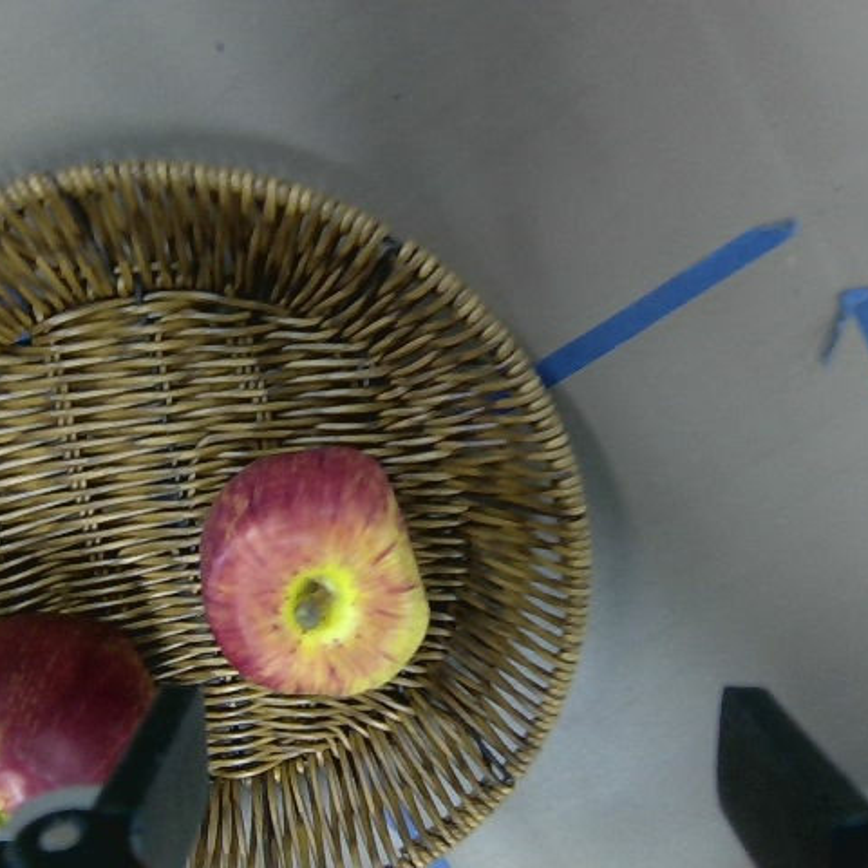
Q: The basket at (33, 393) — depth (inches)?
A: 10.1 in
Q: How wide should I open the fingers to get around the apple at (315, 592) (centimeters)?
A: 5.6 cm
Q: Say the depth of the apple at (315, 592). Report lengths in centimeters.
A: 21.3 cm
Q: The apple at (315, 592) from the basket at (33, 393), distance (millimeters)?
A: 113 mm
